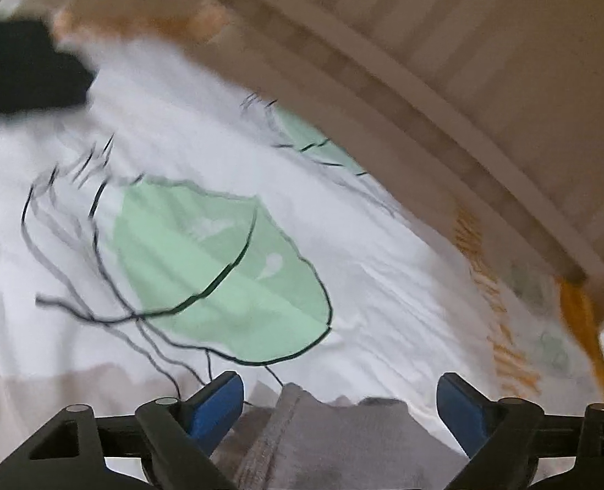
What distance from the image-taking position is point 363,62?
38.40 inches

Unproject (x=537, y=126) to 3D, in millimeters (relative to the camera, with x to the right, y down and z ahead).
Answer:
(640, -348, 972)

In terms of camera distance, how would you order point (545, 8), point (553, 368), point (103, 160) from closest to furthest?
1. point (103, 160)
2. point (553, 368)
3. point (545, 8)

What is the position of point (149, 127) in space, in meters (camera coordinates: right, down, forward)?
(-0.173, -0.135, 0.431)

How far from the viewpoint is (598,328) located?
38.79 inches

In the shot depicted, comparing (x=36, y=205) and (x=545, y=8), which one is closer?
(x=36, y=205)

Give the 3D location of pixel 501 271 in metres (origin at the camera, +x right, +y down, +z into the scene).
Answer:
(0.472, 0.056, 0.890)

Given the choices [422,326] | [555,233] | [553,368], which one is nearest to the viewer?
[422,326]

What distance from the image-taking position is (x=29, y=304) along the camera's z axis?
0.187 meters

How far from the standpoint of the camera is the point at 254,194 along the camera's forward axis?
47.5 cm

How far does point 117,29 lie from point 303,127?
1.278 feet

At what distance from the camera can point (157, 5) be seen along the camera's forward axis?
2.552 feet

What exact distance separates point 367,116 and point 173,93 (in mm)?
606

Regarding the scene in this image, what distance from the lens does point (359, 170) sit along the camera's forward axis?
2.380ft

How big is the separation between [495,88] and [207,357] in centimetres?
103.9

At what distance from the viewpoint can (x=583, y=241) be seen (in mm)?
1022

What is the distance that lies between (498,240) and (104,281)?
98.9cm

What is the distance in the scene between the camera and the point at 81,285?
22.2cm

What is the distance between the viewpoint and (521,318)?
738 millimetres

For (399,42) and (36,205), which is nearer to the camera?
(36,205)

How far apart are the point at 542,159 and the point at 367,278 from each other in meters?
0.847

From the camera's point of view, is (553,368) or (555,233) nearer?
(553,368)

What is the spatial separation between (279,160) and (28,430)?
45.4cm
